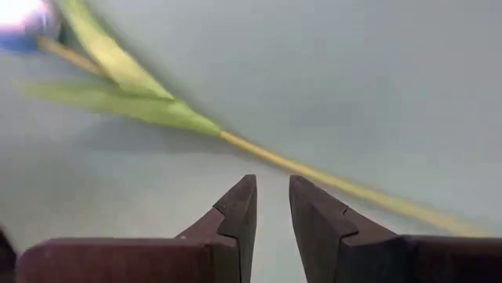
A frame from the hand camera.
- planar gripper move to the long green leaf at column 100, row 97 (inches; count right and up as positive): [-4.0, +1.2]
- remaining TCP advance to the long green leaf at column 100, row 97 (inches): 2.2
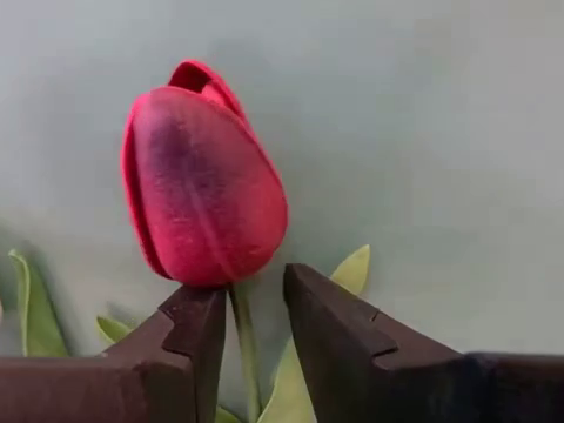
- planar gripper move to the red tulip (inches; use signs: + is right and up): [-0.6, +1.3]
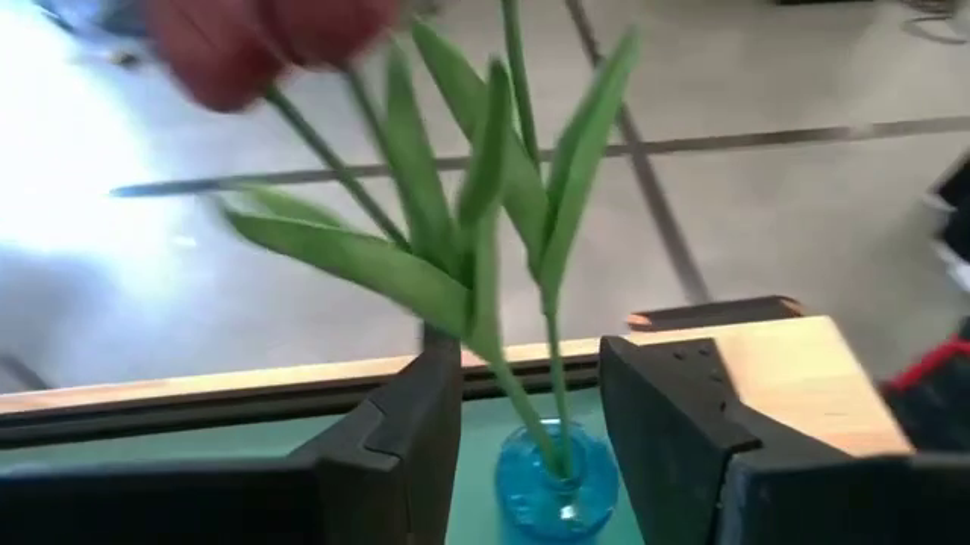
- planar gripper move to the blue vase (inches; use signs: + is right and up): [+0.9, -6.5]
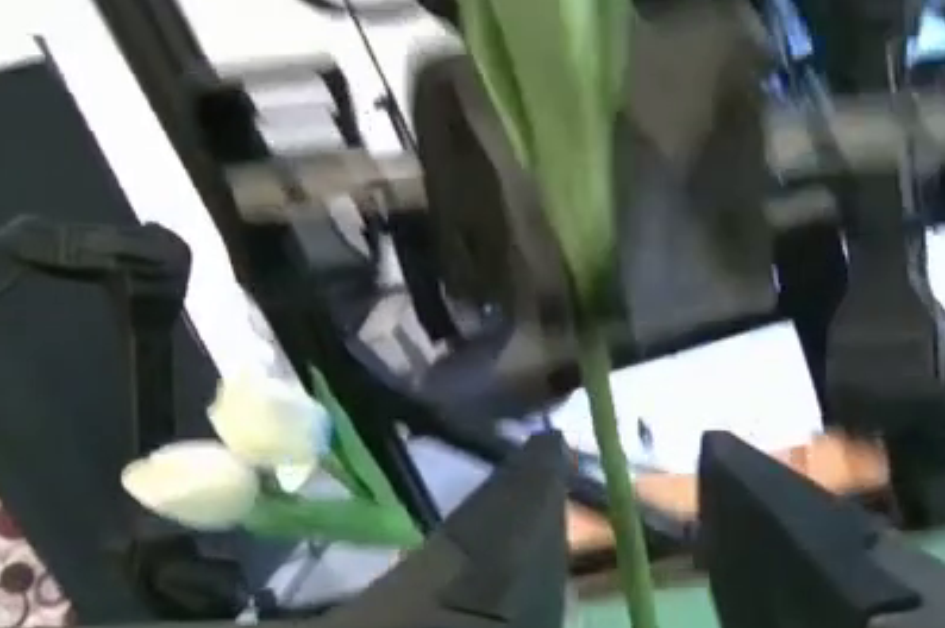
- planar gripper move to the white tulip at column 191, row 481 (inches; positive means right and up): [-6.1, -3.9]
